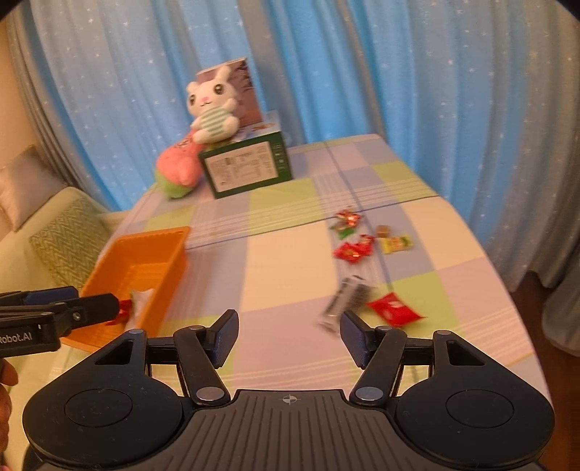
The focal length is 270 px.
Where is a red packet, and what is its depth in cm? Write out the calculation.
Pixel: (393, 308)
Edge pixels: (385, 321), (402, 301)
Size in the image = √((402 - 385)² + (321 - 301)²) = 26 px
Real size ≈ 3.1 cm
Distance from the camera = focal length × real size / size in the image = 270 × 3.1 / 26 = 32.2 cm
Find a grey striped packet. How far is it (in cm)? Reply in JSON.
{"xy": [344, 301], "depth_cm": 33.4}
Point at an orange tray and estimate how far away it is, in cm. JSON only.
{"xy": [145, 242], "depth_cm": 49.3}
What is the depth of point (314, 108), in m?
0.83
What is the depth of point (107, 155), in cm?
112.7
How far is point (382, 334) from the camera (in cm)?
9.1
